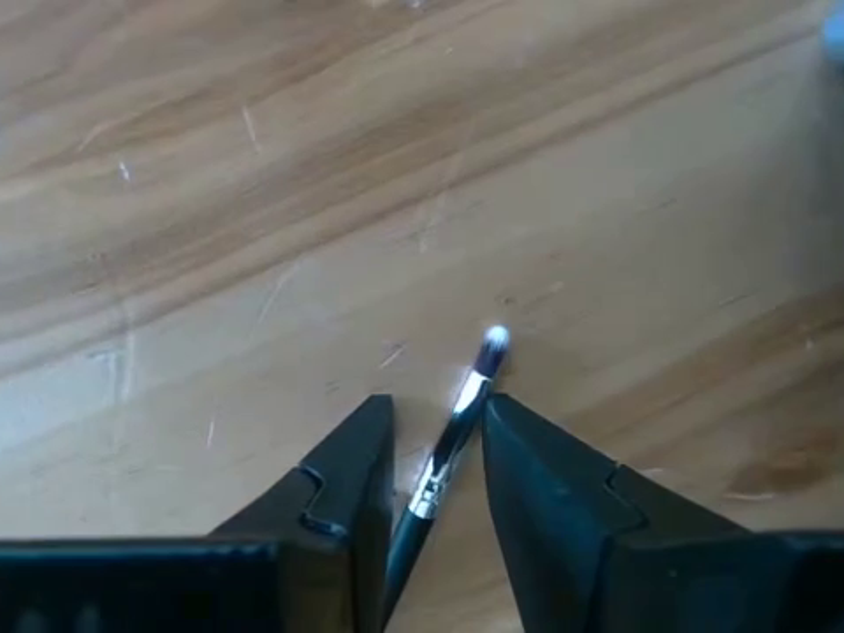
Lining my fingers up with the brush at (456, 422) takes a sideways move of 2 millimetres right.
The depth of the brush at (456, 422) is 110 millimetres.
